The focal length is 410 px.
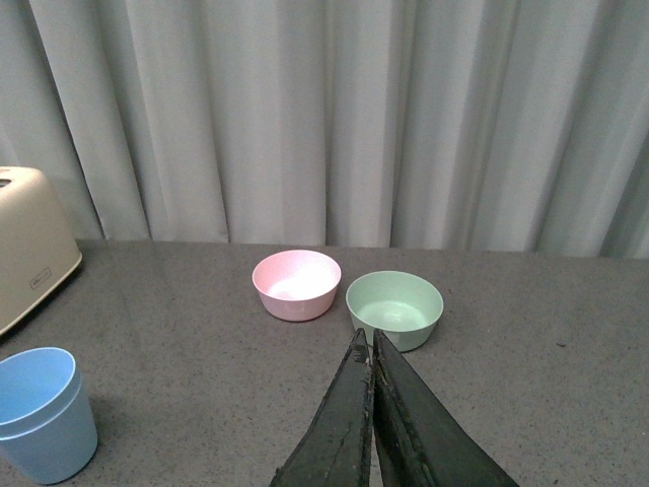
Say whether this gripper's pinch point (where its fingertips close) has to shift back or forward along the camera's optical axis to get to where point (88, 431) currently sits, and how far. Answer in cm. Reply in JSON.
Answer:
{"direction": "forward", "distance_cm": 25.5}

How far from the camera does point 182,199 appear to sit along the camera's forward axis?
2.184 ft

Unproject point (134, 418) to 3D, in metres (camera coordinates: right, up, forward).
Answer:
(-0.192, -0.172, 0.404)

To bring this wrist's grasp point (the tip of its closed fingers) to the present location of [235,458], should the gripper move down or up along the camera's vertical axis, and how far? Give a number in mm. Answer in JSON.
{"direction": "down", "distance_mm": 169}

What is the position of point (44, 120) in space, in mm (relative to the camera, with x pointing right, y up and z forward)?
(-424, 194, 603)

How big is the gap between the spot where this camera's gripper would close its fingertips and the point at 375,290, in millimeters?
453

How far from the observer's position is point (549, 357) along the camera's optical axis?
0.47m

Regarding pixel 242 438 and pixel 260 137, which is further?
pixel 260 137

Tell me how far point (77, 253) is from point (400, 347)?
50.8 centimetres

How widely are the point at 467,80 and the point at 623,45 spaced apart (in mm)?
208

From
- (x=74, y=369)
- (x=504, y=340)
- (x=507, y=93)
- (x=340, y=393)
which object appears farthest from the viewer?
(x=507, y=93)

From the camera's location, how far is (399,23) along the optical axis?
52.8cm

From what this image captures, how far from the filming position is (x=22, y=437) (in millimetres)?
301

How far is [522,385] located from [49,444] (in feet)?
1.49

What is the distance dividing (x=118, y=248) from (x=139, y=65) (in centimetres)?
31.3

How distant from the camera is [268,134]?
1.995 feet

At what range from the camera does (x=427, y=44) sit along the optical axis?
57.0 cm

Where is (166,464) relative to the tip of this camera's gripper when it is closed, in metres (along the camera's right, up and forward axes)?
(-0.151, -0.172, 0.261)

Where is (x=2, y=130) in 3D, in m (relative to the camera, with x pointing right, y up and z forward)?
(-0.490, 0.179, 0.608)

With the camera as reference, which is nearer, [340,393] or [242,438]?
[340,393]

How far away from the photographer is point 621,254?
690 mm

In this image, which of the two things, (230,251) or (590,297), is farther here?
(230,251)

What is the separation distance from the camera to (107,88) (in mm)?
580

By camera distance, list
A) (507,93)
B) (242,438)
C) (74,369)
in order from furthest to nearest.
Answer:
(507,93) → (242,438) → (74,369)

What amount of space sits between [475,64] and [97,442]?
2.089 ft

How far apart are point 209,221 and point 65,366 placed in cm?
37.1

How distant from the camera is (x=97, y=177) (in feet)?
2.10
